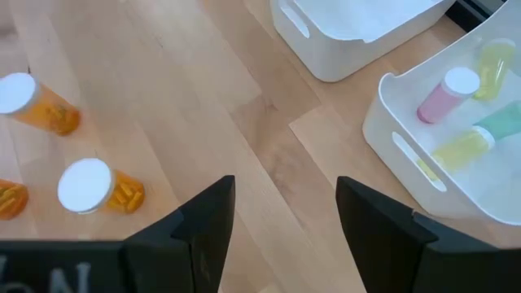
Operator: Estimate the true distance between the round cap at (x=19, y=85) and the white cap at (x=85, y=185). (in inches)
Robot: The distance is about 5.7 in.
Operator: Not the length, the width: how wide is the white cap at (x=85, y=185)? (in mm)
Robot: That'd be about 46 mm.
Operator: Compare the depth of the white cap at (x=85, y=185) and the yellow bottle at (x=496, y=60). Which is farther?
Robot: Farther: the yellow bottle
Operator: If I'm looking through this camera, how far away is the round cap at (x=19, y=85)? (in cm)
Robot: Close to 26.4 cm.
